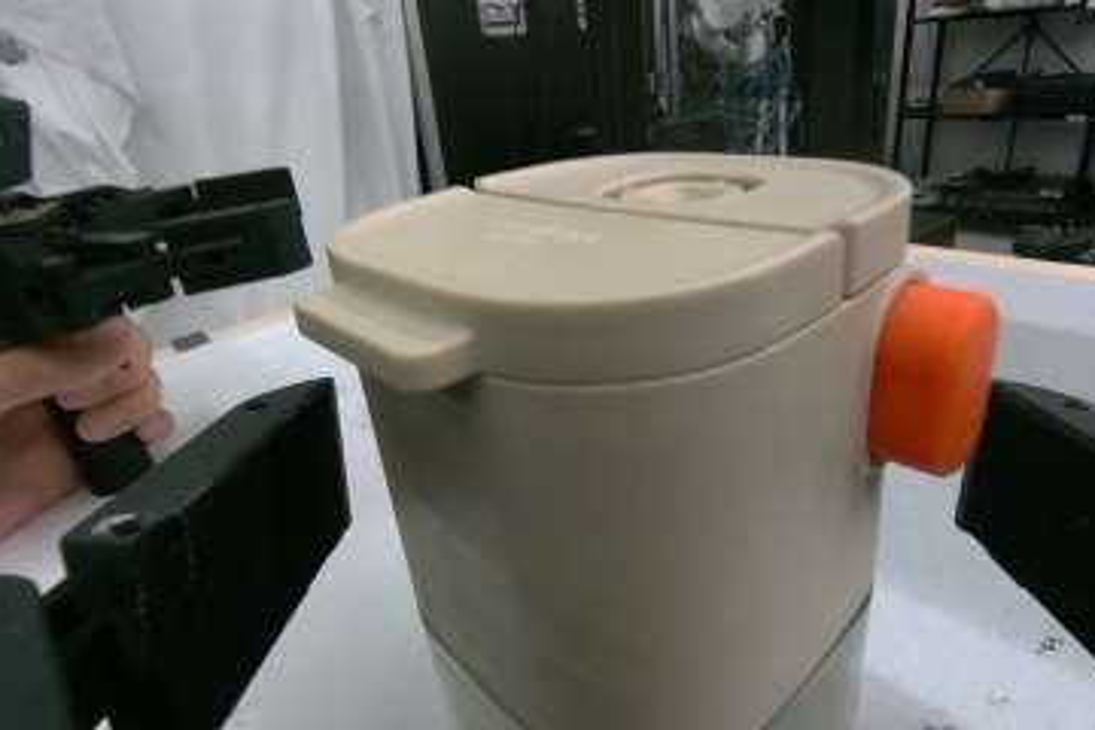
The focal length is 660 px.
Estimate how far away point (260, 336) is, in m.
0.41
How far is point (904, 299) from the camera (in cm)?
6.7
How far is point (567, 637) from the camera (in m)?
0.07
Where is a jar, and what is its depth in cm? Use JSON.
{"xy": [631, 457], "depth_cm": 5.6}
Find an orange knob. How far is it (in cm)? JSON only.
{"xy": [932, 375], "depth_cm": 6.4}
